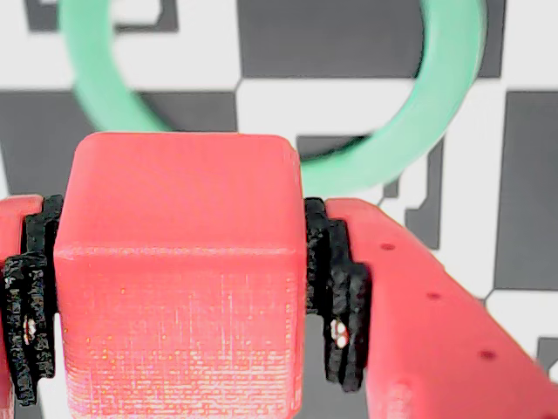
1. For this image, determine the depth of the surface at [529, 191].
0.208 meters.
